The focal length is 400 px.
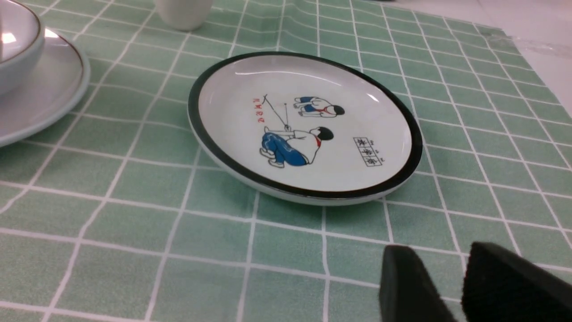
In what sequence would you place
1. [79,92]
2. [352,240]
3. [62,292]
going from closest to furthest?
[62,292], [352,240], [79,92]

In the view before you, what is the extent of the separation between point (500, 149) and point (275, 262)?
26.4 centimetres

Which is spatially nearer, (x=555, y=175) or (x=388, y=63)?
(x=555, y=175)

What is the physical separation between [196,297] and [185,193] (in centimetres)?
7.8

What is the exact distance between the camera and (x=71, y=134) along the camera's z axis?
0.301m

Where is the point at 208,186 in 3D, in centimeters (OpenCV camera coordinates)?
(-6.1, 1.3, 28.9)

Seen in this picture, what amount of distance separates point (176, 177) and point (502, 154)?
0.299 metres

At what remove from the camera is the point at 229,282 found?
0.783ft

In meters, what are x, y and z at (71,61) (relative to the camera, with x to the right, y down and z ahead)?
(-0.183, -0.088, 0.335)

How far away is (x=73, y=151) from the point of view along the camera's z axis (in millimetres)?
289

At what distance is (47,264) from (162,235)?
6.2cm

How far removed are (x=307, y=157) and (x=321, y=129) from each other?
0.043 m

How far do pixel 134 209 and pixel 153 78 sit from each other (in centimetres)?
15.5

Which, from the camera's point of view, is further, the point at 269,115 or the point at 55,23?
the point at 55,23

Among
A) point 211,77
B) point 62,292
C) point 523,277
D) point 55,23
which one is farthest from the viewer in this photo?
point 55,23

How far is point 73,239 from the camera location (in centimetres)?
24.0

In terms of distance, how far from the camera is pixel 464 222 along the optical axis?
313 millimetres

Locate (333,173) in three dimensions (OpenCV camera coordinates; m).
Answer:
(0.031, 0.004, 0.317)

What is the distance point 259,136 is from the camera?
33.3 cm

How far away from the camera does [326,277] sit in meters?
0.254

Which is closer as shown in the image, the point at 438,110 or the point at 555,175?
the point at 555,175

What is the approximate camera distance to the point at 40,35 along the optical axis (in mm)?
292

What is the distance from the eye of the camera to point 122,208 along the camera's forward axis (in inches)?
10.32
